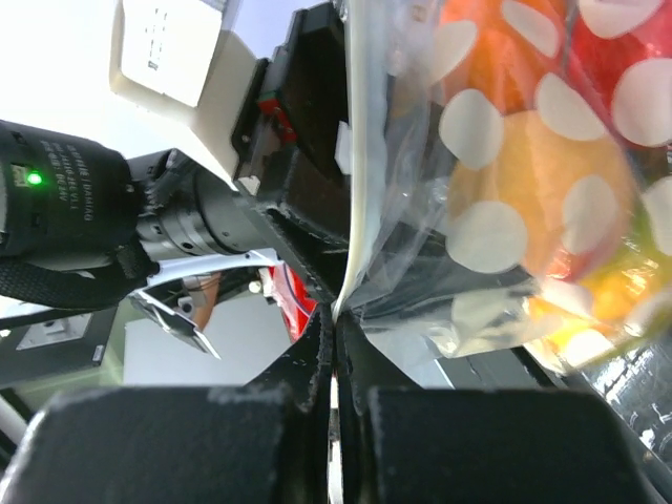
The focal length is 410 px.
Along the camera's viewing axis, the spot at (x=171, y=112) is 12.6 cm out.
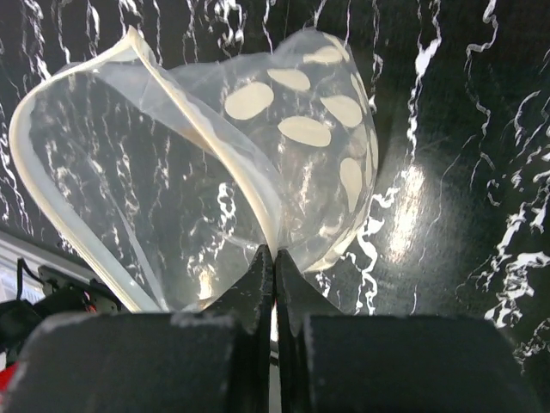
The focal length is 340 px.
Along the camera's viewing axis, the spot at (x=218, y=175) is 39.9 cm out.
